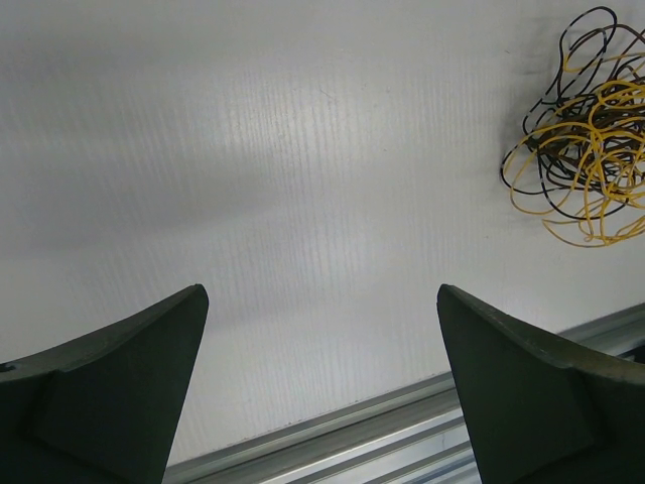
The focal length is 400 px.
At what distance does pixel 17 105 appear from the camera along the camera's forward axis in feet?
0.598

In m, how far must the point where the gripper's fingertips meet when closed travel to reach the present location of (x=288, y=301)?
0.103

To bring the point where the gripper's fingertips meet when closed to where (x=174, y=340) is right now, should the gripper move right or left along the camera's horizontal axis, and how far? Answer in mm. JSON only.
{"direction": "left", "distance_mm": 39}

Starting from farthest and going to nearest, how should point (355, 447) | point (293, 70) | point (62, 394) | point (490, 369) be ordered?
point (355, 447) > point (293, 70) > point (490, 369) > point (62, 394)

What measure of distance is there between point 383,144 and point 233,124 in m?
0.090

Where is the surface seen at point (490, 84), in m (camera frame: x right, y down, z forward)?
(0.116, -0.108, 0.247)

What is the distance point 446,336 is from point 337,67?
0.157 m

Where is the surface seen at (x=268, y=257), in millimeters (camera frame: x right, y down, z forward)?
(-25, 3, 238)

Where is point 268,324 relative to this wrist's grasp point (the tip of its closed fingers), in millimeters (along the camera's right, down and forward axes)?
(-24, 27, 102)

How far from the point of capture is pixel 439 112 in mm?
243

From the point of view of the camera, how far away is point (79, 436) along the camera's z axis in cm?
7.6

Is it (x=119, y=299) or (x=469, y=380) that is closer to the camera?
(x=469, y=380)

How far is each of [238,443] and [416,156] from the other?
0.225 metres

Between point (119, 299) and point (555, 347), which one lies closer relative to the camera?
point (555, 347)

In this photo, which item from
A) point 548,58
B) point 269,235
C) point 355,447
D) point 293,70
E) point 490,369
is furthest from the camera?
point 355,447

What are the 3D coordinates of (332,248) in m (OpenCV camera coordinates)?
(0.014, -0.003, 0.249)

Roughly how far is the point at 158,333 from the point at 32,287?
0.463 ft

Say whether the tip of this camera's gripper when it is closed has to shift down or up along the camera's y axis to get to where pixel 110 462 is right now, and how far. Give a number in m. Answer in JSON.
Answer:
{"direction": "down", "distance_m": 0.028}

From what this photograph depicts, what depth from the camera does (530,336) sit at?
0.301ft

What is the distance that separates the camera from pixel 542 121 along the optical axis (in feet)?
0.871

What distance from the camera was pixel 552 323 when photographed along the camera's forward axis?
331mm

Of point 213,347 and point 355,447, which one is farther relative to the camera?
point 355,447

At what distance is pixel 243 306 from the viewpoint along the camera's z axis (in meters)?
0.243

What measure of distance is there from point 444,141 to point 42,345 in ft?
0.860

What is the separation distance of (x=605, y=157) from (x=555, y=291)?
12.7 centimetres

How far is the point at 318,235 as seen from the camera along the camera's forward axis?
0.799 ft

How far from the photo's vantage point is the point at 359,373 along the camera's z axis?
285mm
